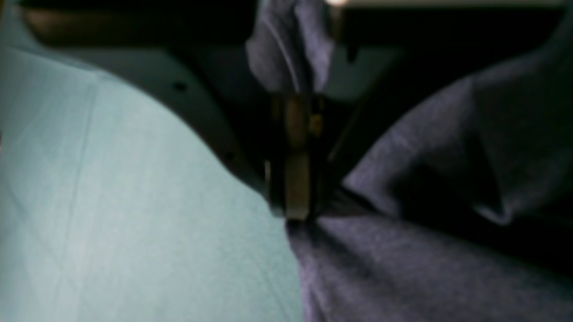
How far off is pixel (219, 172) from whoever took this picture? In this image, the depth of pixel (219, 172) is roughly 20.8 centimeters.
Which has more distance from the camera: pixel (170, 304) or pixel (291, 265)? Comparing how far pixel (291, 265) and pixel (170, 304) are from the camera, the farther is pixel (170, 304).
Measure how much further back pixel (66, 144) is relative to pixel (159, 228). Compared with pixel (159, 228), pixel (66, 144) is farther from the lens by 12.5 centimeters.
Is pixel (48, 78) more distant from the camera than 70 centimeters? Nope.
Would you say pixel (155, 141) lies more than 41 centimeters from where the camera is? Nope.
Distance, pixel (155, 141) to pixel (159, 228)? Between pixel (155, 141) and pixel (159, 228), the distance is 7.3 centimeters.
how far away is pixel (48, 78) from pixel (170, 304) The 3D distance between pixel (170, 304) and pixel (48, 78) comes to 37.5 centimeters.
